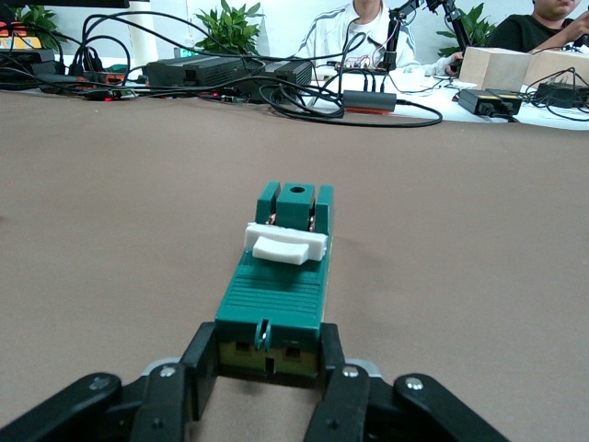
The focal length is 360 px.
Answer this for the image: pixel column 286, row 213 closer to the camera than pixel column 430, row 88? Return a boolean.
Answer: true
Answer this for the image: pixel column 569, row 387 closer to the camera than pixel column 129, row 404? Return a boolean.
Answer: false
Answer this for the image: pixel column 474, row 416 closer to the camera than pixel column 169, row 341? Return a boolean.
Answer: true
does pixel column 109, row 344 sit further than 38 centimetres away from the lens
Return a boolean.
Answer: false
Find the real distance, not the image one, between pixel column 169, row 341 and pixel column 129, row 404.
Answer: 6.2 centimetres
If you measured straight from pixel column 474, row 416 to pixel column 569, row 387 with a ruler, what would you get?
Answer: 9.2 centimetres
